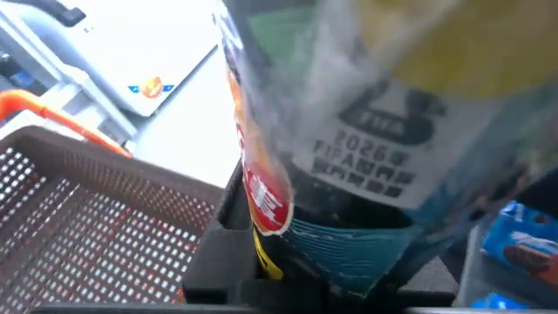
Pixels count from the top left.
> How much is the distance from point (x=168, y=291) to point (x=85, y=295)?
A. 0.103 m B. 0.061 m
A. 0.103 m
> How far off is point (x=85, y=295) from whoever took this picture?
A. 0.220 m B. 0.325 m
B. 0.325 m
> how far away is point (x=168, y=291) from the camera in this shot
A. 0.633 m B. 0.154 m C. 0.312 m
C. 0.312 m
